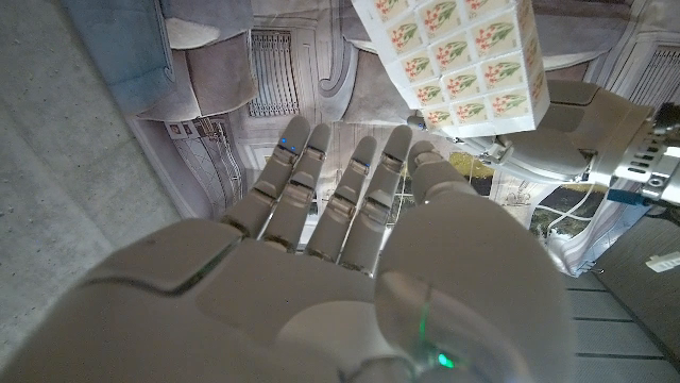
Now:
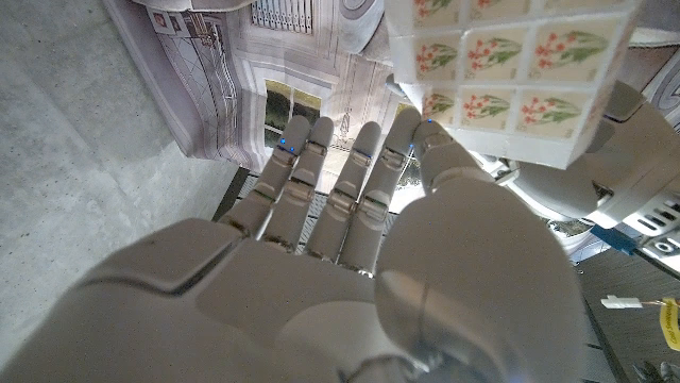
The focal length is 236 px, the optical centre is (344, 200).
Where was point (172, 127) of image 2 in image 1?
[184, 215]
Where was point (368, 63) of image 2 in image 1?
[349, 125]
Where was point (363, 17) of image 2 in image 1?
[338, 93]
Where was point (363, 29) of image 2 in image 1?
[340, 101]
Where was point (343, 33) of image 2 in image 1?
[324, 108]
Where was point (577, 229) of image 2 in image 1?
[578, 227]
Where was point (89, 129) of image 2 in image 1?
[113, 231]
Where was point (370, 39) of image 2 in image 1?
[347, 108]
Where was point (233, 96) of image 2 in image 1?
[238, 176]
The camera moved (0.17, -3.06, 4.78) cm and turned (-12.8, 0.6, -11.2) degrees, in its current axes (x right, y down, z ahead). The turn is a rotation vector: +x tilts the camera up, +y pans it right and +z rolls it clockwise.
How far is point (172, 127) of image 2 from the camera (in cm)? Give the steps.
In image 1: (184, 215)
Lens distortion: small
With the camera's turn undone = (184, 215) rotated by (12.8, -0.6, 11.2) degrees = (182, 129)
Shift in x = 182 − 172 = 10 px
Pixels from centre = 182 − 344 = -162 px
Depth = (focal length × move right − pixels from centre × move ahead) ÷ shift = (236 × 0.17 − (-162) × 4.78) ÷ 10 = (40.12 − (-774.36)) ÷ 10 = 814.48 ÷ 10 = 81.4 cm
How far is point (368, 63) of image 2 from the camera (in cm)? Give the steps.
In image 1: (349, 125)
Lens distortion: small, but non-square pixels can throw off triangulation
Depth ≈ 53.7 cm
